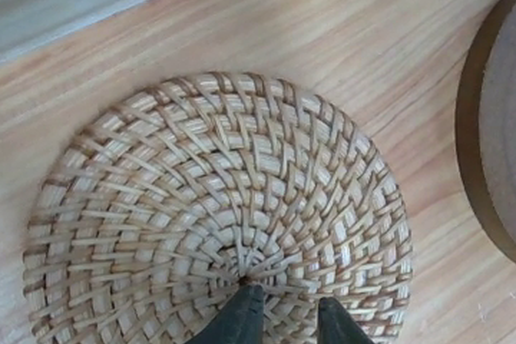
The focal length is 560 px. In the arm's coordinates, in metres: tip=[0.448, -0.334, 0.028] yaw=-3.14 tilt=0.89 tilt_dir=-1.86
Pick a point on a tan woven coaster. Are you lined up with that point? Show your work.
Tan woven coaster: pixel (209, 182)
Spot straight below the gripper: (277, 299)
Gap right in the picture ≈ -0.020 m
Gap up in the picture ≈ 0.031 m
Picture right, in the arm's axes = (cos(yaw), sin(yaw)) = (cos(-3.14), sin(-3.14)) = (-1.000, -0.002)
Picture up, in the arm's axes = (-sin(yaw), cos(yaw)) = (0.002, -1.000)
Move = gap right * picture right + gap up * picture up = -0.020 * (-1.000, -0.002) + 0.031 * (0.002, -1.000) = (0.020, -0.031) m
New position = tip + move = (0.448, -0.334) + (0.020, -0.031) = (0.468, -0.365) m
Distance to move = sqrt(0.020^2 + (-0.031)^2) = 0.037 m
Lined up (within 0.02 m)? 0.037 >= 0.02, so no
